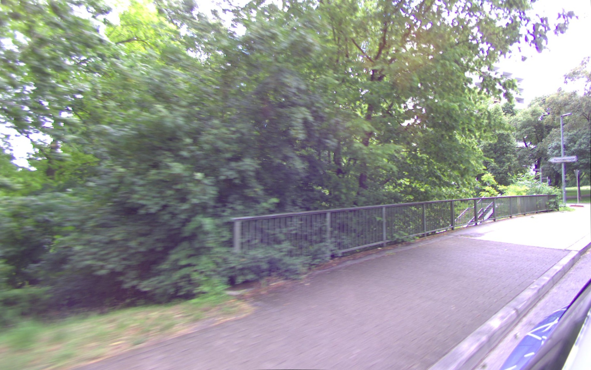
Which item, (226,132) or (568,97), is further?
(568,97)

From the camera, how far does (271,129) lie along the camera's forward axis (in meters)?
5.19

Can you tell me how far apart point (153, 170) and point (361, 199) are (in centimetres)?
477

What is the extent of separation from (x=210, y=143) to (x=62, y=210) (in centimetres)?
371

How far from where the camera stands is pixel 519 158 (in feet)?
149

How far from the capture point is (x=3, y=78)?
5.54m

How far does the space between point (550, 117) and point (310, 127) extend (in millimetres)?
47079

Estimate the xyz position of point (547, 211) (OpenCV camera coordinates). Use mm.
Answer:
(13905, 1546, 16579)

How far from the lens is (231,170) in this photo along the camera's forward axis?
4764 millimetres

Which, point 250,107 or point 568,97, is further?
point 568,97

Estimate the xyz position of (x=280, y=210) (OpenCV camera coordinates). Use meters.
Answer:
(-0.21, 0.54, 5.82)

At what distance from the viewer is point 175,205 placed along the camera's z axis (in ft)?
15.3

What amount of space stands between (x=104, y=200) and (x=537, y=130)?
180 ft

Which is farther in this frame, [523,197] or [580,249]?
[523,197]

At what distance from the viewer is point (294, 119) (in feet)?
15.2

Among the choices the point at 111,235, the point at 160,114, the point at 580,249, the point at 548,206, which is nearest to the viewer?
the point at 160,114

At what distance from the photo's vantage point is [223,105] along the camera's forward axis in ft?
17.0

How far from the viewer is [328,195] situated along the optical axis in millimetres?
6751

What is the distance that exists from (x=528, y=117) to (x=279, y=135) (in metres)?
50.4

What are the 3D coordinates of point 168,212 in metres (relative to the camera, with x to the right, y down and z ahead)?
(-1.84, 0.45, 4.56)

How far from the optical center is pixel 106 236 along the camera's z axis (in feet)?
16.8

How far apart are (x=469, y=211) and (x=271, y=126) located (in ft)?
28.5

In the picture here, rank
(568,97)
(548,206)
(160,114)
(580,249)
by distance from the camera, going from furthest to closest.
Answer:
(568,97), (548,206), (580,249), (160,114)
